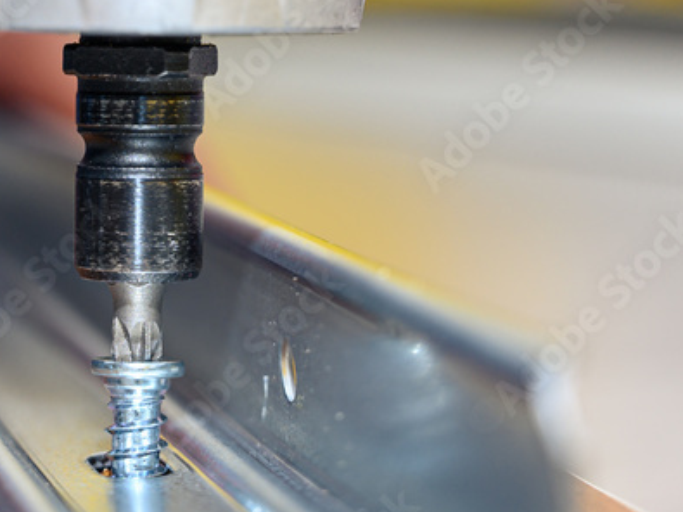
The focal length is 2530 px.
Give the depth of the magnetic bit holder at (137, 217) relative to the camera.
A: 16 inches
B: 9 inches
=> B: 9 inches
